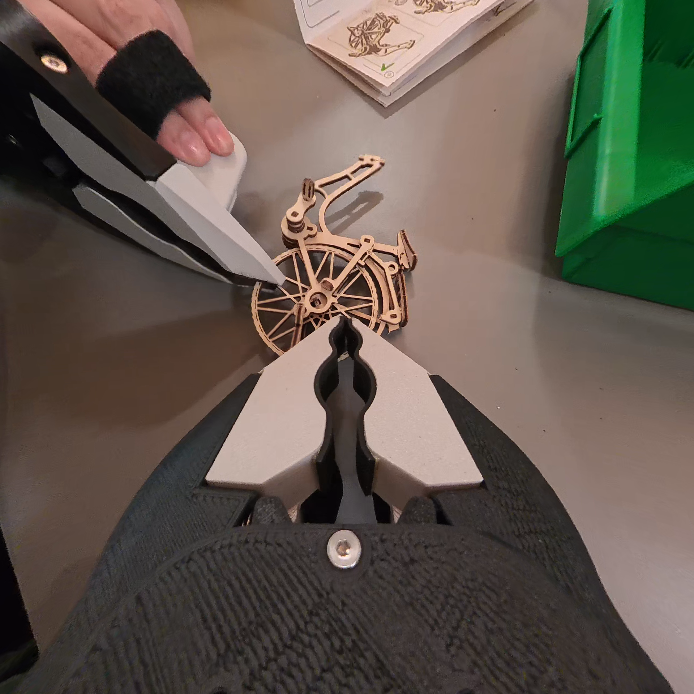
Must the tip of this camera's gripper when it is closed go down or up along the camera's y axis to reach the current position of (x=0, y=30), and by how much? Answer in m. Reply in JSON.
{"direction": "up", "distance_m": 0.076}

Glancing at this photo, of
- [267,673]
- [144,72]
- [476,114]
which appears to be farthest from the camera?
[476,114]

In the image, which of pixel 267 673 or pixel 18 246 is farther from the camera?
pixel 18 246

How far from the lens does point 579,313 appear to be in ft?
0.527

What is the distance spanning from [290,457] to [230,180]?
0.433 feet

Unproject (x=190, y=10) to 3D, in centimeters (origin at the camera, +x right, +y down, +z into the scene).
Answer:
(-12.7, -27.3, 23.6)

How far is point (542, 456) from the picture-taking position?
143mm

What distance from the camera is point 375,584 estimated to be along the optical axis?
0.151 feet

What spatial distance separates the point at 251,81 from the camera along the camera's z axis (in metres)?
0.214

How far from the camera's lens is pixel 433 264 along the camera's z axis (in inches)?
6.76

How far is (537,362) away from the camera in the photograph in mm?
155

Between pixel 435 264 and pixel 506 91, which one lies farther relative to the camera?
pixel 506 91

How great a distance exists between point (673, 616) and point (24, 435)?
0.317 m

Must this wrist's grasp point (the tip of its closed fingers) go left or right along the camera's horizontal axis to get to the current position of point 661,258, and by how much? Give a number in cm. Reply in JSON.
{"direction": "right", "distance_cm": 13.6}

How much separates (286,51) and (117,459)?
0.300 meters

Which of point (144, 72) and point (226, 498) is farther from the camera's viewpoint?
point (144, 72)

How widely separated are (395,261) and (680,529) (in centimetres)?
18.5

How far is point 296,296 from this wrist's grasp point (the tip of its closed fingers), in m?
0.030

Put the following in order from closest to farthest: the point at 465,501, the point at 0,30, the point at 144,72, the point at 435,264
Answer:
the point at 465,501 < the point at 0,30 < the point at 144,72 < the point at 435,264

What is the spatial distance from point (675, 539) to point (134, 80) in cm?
29.5

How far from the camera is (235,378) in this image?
157mm

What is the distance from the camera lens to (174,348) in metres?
0.163

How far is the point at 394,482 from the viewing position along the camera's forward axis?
0.068 metres

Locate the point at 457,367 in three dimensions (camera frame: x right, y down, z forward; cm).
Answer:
(5.9, 1.1, 15.5)

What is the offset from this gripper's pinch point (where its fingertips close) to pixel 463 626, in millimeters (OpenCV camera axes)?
(17, 54, -111)

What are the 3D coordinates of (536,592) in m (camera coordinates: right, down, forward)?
(0.029, 0.038, 0.045)

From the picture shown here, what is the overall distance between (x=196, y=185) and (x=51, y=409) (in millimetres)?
143
